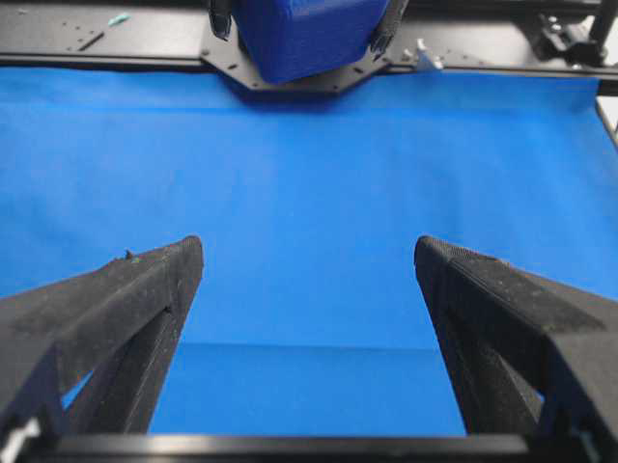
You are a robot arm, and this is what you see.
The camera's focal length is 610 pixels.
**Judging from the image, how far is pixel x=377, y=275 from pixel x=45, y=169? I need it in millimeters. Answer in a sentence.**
The segment joining pixel x=377, y=275 and pixel x=45, y=169 has a length of 305mm.

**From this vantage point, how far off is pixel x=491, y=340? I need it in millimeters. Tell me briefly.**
The scene depth at pixel x=491, y=340 is 113mm.

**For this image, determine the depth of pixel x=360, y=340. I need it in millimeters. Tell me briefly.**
Pixel x=360, y=340 sits 442mm from the camera.

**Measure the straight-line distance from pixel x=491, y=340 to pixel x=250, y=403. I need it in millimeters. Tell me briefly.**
distance from pixel x=491, y=340 to pixel x=250, y=403 is roughly 318mm

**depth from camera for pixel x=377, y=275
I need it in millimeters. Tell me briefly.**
Pixel x=377, y=275 sits 480mm from the camera.

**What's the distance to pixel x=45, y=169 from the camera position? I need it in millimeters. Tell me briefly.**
In this image, the depth of pixel x=45, y=169 is roughly 543mm.

